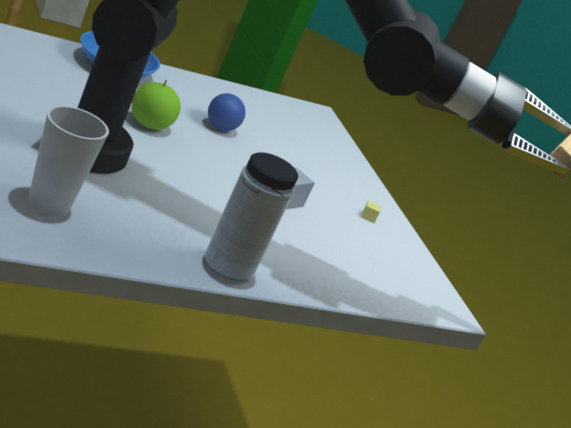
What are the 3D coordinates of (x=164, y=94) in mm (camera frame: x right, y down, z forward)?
(-168, -166, 1502)

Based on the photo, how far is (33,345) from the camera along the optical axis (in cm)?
210.7

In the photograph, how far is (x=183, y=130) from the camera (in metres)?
1.574

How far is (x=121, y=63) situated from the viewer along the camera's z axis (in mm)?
1309

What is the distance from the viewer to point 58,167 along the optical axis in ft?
3.935

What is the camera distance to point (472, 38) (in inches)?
165.63

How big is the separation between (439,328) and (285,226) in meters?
0.244

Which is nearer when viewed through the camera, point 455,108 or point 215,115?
point 455,108

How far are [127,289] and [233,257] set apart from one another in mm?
131

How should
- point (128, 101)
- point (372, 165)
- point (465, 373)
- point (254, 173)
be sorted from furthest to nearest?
1. point (372, 165)
2. point (465, 373)
3. point (128, 101)
4. point (254, 173)

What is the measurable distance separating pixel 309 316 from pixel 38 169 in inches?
14.32

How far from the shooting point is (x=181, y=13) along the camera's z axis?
4090mm

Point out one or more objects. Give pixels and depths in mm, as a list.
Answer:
- block [371,212]: 1562 mm
- ball [226,112]: 1592 mm

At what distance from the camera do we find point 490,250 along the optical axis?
133.15 inches

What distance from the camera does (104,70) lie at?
4.320 feet

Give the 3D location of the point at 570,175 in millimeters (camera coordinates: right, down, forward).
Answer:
(1140, -153, 4328)

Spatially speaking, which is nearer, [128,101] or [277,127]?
[128,101]

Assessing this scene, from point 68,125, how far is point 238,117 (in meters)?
0.404
